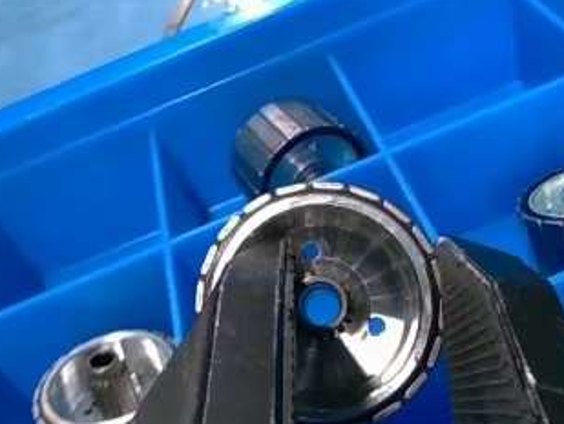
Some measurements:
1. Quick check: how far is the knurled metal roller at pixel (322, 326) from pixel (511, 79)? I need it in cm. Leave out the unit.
13.2
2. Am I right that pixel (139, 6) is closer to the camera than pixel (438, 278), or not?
no
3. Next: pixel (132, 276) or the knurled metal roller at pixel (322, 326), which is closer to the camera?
knurled metal roller at pixel (322, 326)
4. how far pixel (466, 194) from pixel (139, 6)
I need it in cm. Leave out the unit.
25.8
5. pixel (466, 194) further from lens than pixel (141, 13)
no
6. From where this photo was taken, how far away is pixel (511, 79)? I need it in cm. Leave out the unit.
21.0
